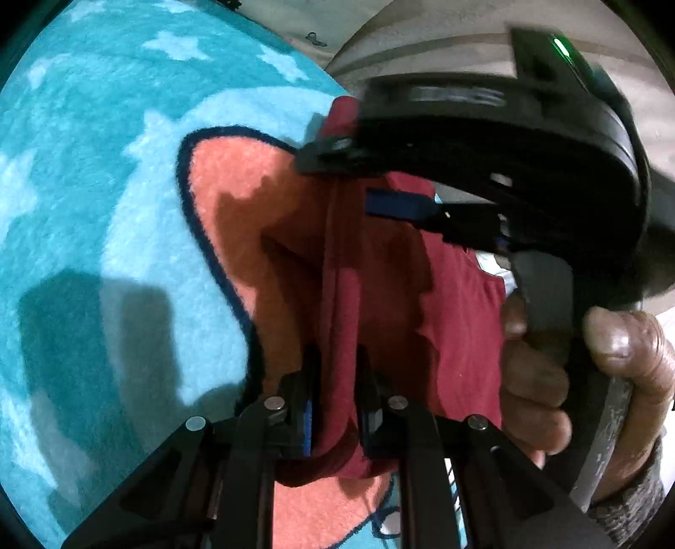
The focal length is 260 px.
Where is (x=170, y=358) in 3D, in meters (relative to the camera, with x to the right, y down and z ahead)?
(-0.071, 0.032, 0.091)

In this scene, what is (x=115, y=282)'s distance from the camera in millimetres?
80

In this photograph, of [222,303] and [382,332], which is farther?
[382,332]

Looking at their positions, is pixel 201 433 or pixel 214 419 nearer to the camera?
pixel 201 433

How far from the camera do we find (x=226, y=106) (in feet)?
0.436

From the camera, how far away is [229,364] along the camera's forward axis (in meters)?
0.110

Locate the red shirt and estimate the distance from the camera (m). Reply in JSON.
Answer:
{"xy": [380, 296], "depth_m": 0.168}

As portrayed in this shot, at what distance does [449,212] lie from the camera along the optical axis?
13.9 cm

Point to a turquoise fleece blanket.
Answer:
(85, 211)

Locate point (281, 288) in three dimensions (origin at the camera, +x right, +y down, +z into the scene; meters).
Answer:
(-0.030, 0.002, 0.139)

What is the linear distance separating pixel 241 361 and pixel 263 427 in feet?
0.178

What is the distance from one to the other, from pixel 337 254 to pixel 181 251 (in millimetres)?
73

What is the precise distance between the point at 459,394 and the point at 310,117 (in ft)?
0.919

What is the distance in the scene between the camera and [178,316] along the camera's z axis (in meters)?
0.098

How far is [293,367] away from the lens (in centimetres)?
13.3

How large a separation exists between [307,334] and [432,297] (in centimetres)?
11.3

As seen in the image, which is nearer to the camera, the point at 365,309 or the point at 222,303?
the point at 222,303

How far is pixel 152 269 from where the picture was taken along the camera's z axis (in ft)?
0.308

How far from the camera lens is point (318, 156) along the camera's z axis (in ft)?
0.361
